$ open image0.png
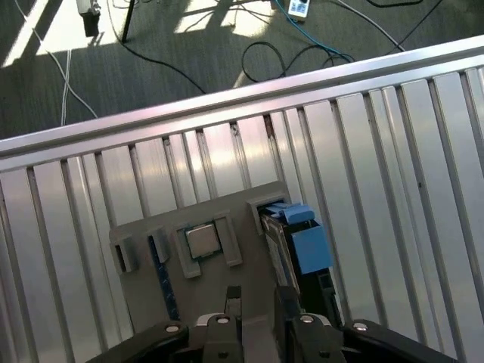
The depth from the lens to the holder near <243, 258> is 0.33 m.
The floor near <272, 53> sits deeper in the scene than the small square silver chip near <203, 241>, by 0.88 m.
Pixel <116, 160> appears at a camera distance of 0.34 m.
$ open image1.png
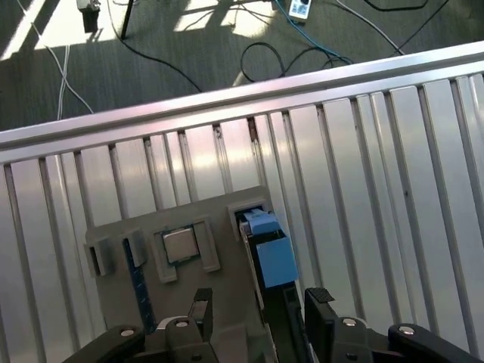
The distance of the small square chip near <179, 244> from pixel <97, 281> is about 0.10 m.
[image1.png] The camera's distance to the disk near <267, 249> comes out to 0.18 m.
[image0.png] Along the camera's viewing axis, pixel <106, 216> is 0.34 m out.
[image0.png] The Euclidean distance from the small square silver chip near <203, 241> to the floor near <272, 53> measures 1.07 m.
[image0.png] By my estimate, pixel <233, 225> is 0.33 m from the camera.
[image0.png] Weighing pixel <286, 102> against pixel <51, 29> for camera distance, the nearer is pixel <286, 102>.
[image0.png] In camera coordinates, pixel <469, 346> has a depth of 0.35 m.
